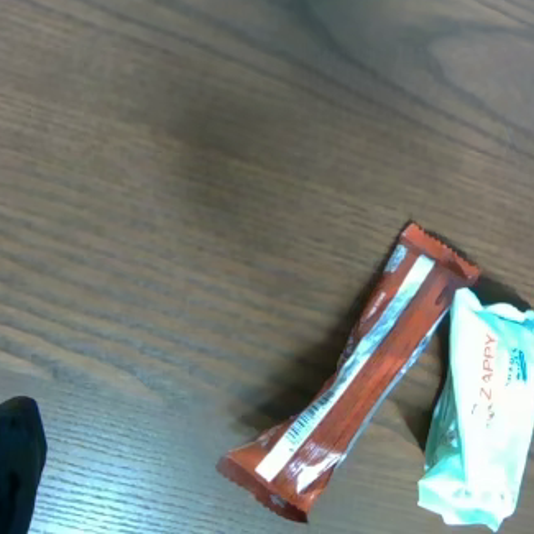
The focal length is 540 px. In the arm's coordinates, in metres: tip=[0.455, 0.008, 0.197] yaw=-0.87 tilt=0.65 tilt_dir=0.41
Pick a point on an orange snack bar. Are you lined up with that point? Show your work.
Orange snack bar: pixel (281, 467)
Where the gripper would land if lowered vertically: (217, 361)
Error right in the image ≈ 0.030 m
Error up in the image ≈ -0.047 m
Image right, in the arm's axes = (cos(yaw), sin(yaw)) = (cos(-0.87), sin(-0.87)) = (0.645, -0.764)
Image up, in the arm's axes = (-sin(yaw), cos(yaw)) = (0.764, 0.645)
Move = error right * image right + error up * image up = 0.030 * (0.645, -0.764) + (-0.047) * (0.764, 0.645) = (-0.017, -0.053) m
Goal = tip + move = (0.455, 0.008) + (-0.017, -0.053) = (0.438, -0.045) m
Distance to move = sqrt((-0.017)^2 + (-0.053)^2) = 0.056 m
Lined up (within 0.02 m)? 0.056 >= 0.02, so no
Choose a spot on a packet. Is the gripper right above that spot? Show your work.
Packet: pixel (478, 442)
Where the gripper would land if lowered vertically: (217, 361)
Error right in the image ≈ 0.126 m
Error up in the image ≈ -0.038 m
Image right, in the arm's axes = (cos(yaw), sin(yaw)) = (cos(-0.87), sin(-0.87)) = (0.645, -0.764)
Image up, in the arm's axes = (-sin(yaw), cos(yaw)) = (0.764, 0.645)
Move = error right * image right + error up * image up = 0.126 * (0.645, -0.764) + (-0.038) * (0.764, 0.645) = (0.052, -0.121) m
Goal = tip + move = (0.455, 0.008) + (0.052, -0.121) = (0.507, -0.113) m
Distance to move = sqrt(0.052^2 + (-0.121)^2) = 0.132 m
Lined up (within 0.02 m)? 0.132 >= 0.02, so no
